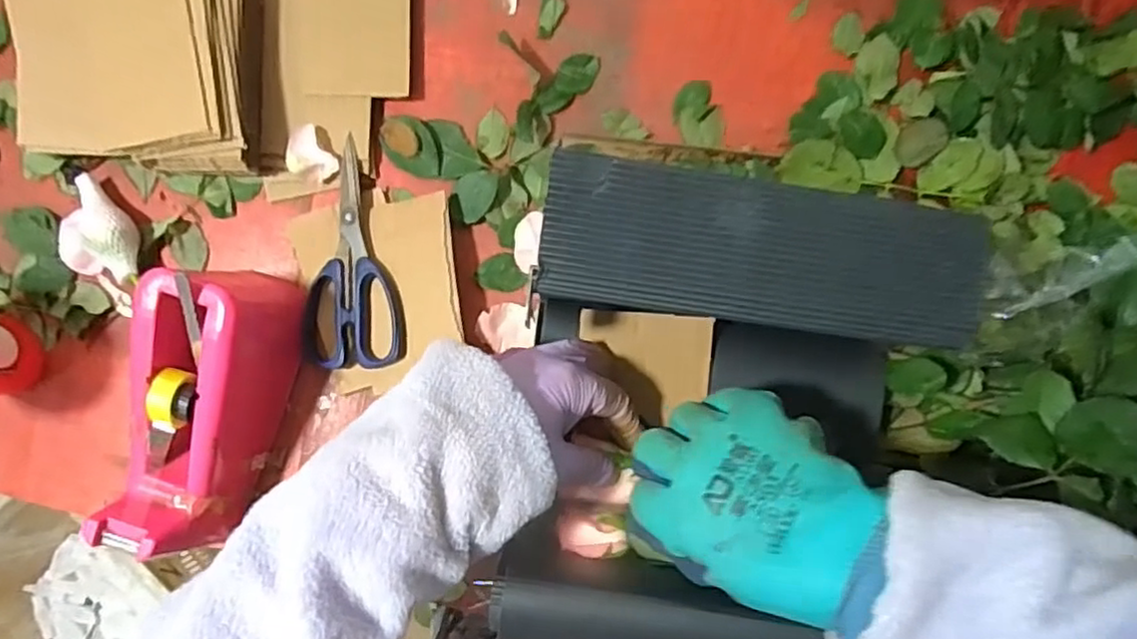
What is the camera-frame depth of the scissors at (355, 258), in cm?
48.5
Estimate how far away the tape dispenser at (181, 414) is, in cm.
46.6
